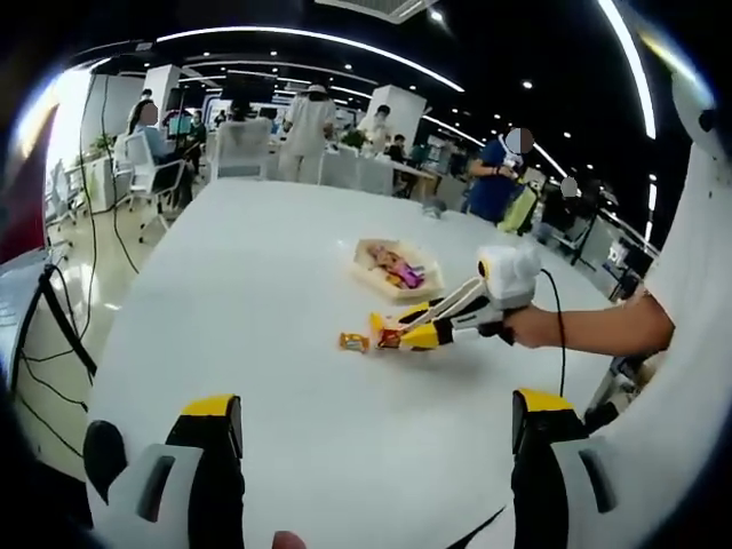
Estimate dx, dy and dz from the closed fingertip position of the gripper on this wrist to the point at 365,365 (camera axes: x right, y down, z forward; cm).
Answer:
(-0.6, 6.0, 19.0)

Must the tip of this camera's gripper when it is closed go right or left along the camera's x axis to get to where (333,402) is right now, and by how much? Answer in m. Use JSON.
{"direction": "left", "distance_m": 0.042}

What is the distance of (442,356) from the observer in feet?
1.191

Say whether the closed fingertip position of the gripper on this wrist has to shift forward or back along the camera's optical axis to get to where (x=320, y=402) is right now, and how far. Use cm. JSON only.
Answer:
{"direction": "forward", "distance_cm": 12.7}

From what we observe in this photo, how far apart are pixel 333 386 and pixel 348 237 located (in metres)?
0.436

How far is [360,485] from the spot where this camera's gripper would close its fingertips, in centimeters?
16.0

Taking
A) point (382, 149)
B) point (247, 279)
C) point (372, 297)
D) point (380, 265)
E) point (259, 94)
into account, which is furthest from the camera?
point (382, 149)

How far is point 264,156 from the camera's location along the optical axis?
1.630 meters

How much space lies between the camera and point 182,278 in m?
0.331

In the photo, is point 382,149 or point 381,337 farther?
point 382,149

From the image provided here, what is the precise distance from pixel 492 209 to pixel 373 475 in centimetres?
170.4

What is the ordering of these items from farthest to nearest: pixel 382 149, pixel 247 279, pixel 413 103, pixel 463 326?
pixel 413 103 > pixel 382 149 > pixel 247 279 > pixel 463 326

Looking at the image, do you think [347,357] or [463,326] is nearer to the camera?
[463,326]

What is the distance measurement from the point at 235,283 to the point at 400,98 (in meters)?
5.918

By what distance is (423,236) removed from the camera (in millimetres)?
805

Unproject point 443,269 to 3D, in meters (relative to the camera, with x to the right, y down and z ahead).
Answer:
(0.189, -0.037, 0.626)

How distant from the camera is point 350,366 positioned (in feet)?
1.002

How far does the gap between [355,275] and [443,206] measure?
0.773m

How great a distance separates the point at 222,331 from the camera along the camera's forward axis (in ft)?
0.932

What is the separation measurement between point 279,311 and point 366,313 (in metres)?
0.142

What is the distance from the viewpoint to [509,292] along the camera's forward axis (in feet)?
0.842

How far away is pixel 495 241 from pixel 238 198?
1140 mm

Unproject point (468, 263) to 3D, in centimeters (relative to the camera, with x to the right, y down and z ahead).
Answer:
(30.4, -6.2, 72.4)

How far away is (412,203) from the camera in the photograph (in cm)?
120.7

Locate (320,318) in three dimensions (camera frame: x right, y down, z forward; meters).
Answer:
(-0.079, 0.054, 0.364)

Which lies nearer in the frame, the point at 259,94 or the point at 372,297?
the point at 372,297

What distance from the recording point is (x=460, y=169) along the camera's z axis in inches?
190.36
